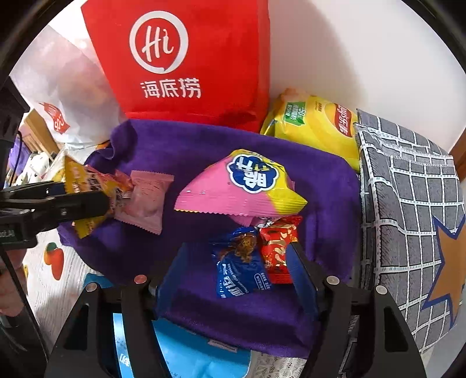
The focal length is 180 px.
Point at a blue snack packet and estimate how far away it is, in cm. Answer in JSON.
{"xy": [241, 273], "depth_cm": 13.8}
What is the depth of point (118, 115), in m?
0.250
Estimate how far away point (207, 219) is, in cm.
18.7
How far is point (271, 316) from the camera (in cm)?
13.5
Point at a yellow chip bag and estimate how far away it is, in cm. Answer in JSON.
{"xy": [303, 118], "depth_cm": 20.1}
